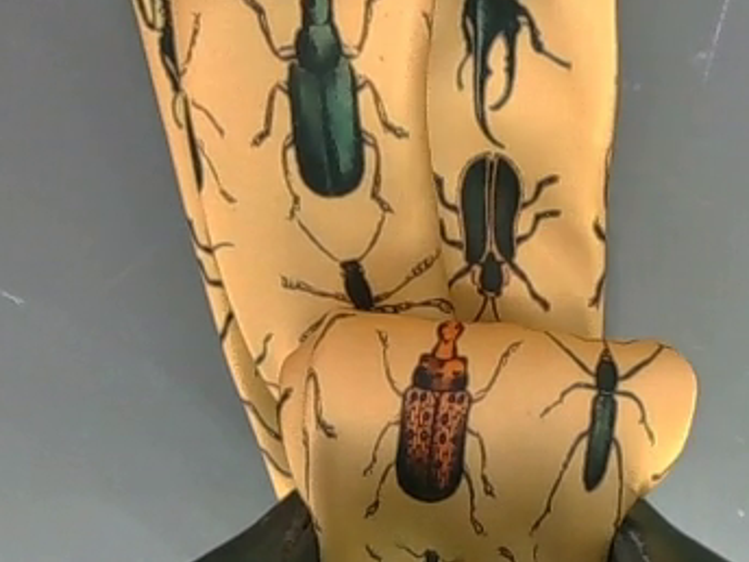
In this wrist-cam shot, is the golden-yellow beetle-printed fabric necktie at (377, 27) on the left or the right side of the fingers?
Left.
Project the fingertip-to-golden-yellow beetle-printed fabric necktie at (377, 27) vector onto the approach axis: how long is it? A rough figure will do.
~10 mm.
